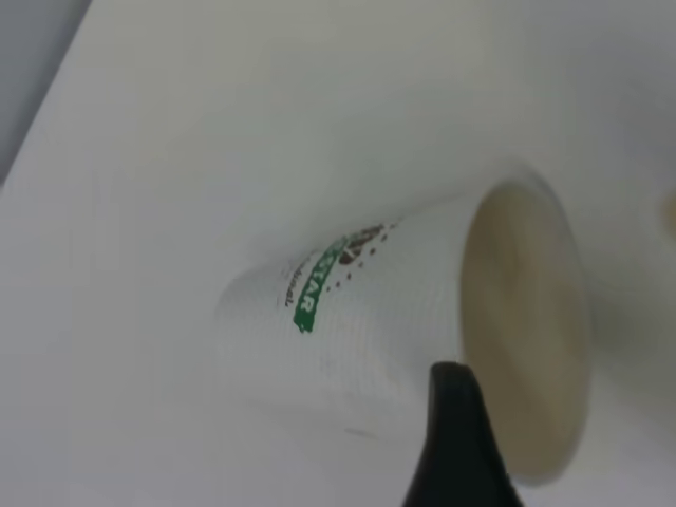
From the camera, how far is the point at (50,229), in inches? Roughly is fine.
15 in
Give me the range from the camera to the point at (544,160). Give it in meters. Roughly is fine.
0.24 m
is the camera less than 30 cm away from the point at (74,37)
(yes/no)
No
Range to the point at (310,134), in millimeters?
290 mm
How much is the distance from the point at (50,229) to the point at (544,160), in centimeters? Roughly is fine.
29 cm
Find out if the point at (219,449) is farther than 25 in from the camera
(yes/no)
No
